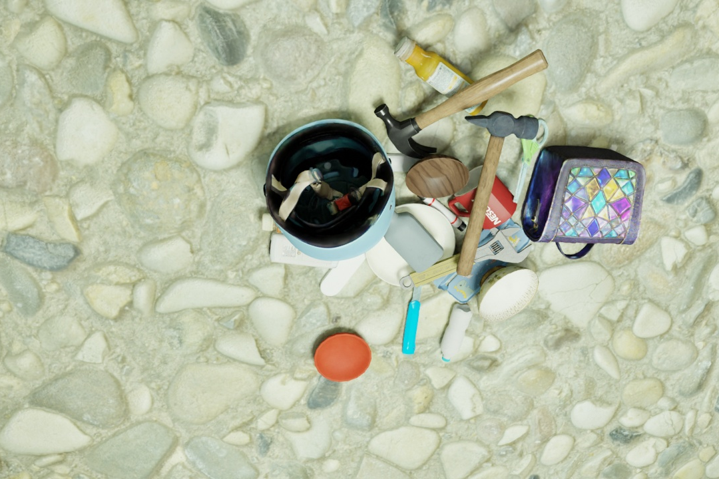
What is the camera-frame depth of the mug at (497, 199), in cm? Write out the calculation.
Opposite edges: (469, 172), (516, 208)
Actual size across the line of sight ≈ 11.6 cm
Size in pixels = √((516 − 469)² + (208 − 172)²) = 59 px
Focal length ≈ 610 px
Distance = focal length × actual size ÷ size in pixels = 610 × 11.6 ÷ 59 = 119.9 cm
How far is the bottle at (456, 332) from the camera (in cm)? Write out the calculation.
Opposite edges: (465, 304), (445, 361)
Actual size across the line of sight ≈ 13.4 cm
Size in pixels = √((465 − 445)² + (361 − 304)²) = 60 px
Distance = focal length × actual size ÷ size in pixels = 610 × 13.4 ÷ 60 = 136.2 cm
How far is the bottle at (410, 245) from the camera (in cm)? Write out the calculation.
Opposite edges: (394, 212), (439, 260)
Actual size across the line of sight ≈ 12.6 cm
Size in pixels = √((439 − 394)² + (260 − 212)²) = 66 px
Distance = focal length × actual size ÷ size in pixels = 610 × 12.6 ÷ 66 = 116.5 cm
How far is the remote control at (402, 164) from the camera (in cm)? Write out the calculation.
Opposite edges: (387, 157), (419, 159)
Actual size across the line of sight ≈ 6.1 cm
Size in pixels = √((419 − 387)² + (159 − 157)²) = 32 px
Distance = focal length × actual size ÷ size in pixels = 610 × 6.1 ÷ 32 = 116.3 cm
